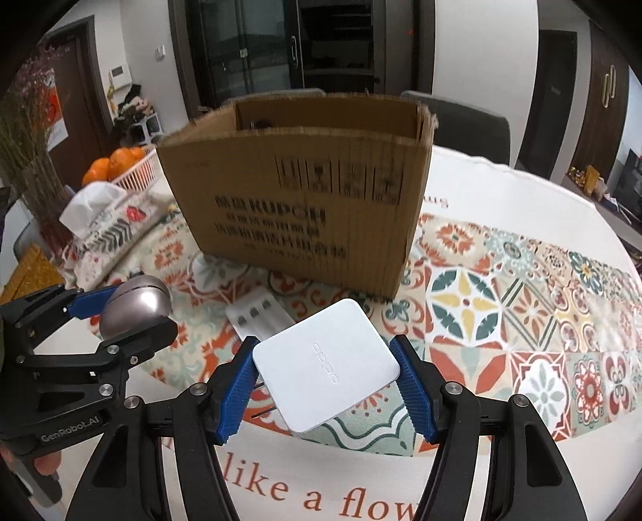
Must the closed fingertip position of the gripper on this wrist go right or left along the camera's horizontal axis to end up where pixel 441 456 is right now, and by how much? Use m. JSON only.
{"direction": "right", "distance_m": 0.030}

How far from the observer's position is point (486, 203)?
33.2cm

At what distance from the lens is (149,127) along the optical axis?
1.232 m

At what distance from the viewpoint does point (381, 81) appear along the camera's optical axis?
1.124m

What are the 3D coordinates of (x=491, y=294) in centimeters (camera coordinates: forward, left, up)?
(22.2, -17.8, -2.0)

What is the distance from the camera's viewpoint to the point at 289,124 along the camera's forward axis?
0.256 meters

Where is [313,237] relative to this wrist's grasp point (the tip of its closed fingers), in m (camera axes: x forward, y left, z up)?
(0.062, 0.010, 0.067)

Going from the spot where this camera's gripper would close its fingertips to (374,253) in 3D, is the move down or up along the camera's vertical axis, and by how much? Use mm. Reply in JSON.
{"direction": "up", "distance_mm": 53}

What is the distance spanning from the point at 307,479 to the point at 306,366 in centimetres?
11.4

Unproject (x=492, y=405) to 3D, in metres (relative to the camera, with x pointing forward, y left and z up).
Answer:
(0.064, -0.060, -0.046)

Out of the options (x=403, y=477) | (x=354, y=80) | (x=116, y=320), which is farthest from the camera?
(x=354, y=80)

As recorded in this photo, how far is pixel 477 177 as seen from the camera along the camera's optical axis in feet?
1.286

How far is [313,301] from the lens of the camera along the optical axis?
231mm

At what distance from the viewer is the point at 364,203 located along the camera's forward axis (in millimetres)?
150

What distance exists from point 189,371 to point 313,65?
352.7 centimetres

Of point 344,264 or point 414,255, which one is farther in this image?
point 414,255

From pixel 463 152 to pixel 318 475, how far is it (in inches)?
30.93

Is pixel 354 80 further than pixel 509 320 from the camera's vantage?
Yes

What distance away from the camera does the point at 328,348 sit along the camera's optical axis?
99mm

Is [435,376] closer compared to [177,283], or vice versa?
[435,376]

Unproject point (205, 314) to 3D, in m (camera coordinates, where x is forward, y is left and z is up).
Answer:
(0.226, 0.120, -0.038)

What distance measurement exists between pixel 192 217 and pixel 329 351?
210 millimetres

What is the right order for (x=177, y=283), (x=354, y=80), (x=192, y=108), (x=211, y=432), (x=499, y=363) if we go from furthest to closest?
1. (x=354, y=80)
2. (x=192, y=108)
3. (x=177, y=283)
4. (x=499, y=363)
5. (x=211, y=432)

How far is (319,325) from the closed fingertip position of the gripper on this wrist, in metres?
0.029

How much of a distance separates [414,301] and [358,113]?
0.675 feet

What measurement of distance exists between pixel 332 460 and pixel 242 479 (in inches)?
2.76

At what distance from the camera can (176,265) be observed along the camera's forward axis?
0.273 m
